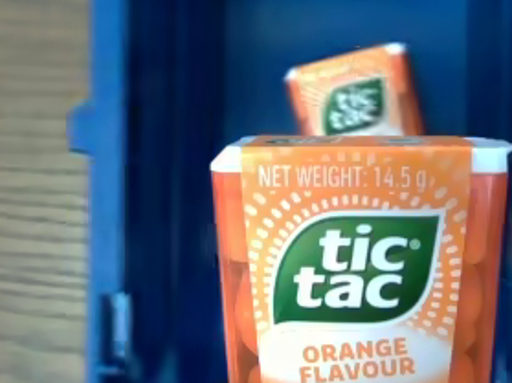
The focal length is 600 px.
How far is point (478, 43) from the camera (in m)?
0.20
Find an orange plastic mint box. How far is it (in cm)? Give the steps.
Position in the image: (356, 217)
Opposite edges: (226, 333), (492, 333)
Apparent size = 492 − 226 = 266 px
Physical size ≈ 3.4 cm
Depth = focal length × physical size / apparent size = 600 × 3.4 / 266 = 7.7 cm
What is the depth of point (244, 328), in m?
0.07
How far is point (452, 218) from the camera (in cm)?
7.2
